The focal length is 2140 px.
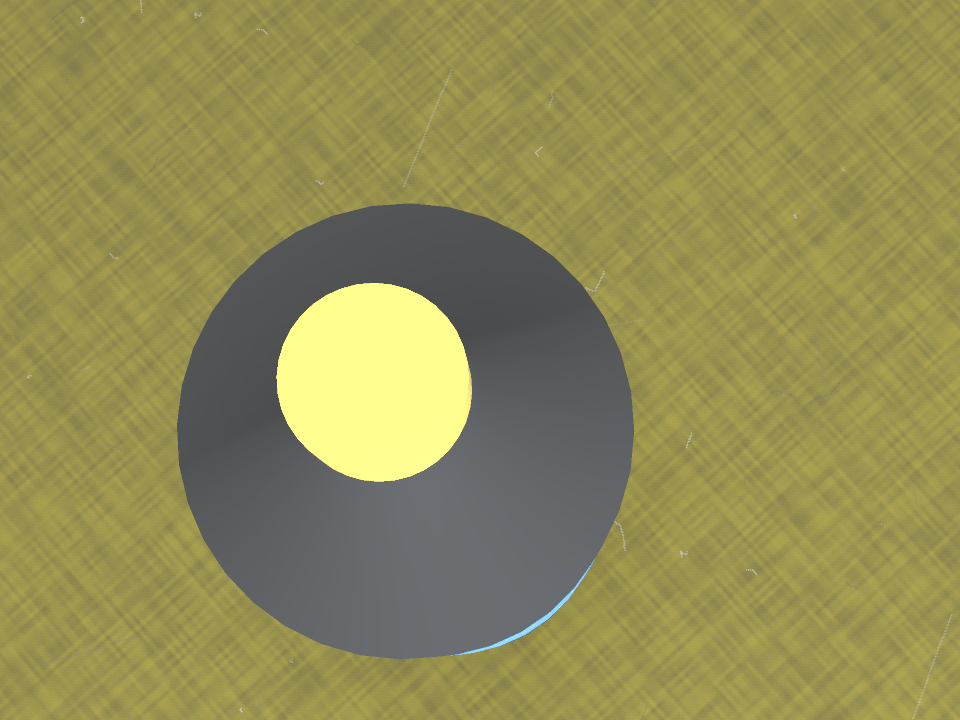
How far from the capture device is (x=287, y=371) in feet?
1.098

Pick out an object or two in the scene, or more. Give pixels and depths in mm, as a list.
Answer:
- bottle (406, 432): 333 mm

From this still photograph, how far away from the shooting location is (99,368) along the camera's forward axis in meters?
0.651

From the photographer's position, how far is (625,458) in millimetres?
407

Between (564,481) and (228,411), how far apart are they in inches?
2.44

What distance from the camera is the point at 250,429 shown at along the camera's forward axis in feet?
1.237

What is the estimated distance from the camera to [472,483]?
0.365 metres

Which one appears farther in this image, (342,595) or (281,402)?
(342,595)

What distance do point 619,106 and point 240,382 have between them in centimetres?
29.8

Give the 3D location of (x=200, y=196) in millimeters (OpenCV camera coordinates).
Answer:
(-86, -50, 657)

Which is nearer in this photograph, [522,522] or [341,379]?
[341,379]

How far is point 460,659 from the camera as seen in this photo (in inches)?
25.05

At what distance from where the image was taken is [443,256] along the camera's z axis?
389 millimetres

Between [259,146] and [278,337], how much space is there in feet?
0.958

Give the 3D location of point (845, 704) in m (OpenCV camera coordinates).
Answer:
(0.108, 0.101, 0.631)

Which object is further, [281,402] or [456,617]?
[456,617]

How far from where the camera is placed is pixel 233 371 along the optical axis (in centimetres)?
38.9

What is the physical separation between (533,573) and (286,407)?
8.0 cm
